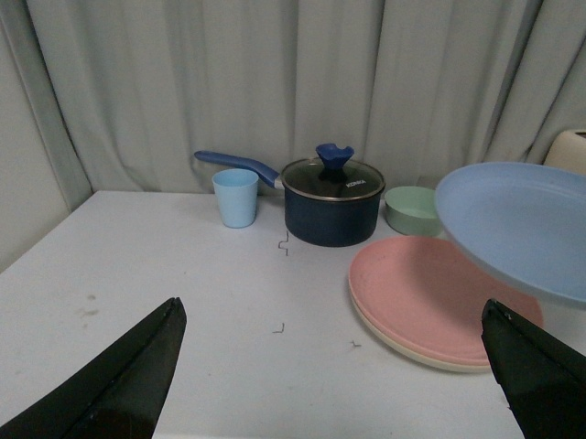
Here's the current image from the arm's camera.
Operator: width of the pale blue cup at pixel (234, 185)?
Robot: 6.4cm
Operator: What is the real-world size of the pale blue cup at pixel (234, 185) at its longest?
Robot: 10.2cm
Operator: I'd like the distance from the camera to the blue plate at pixel (514, 215).
Robot: 42.7cm
Operator: Tell me which of the pale blue cup at pixel (234, 185) and the pink plate at pixel (419, 294) is more distant from the lens.
Robot: the pale blue cup
Operator: Give me the direct distance from the blue plate at pixel (514, 215) to the pink plate at pixel (419, 294).
Robot: 14.7cm
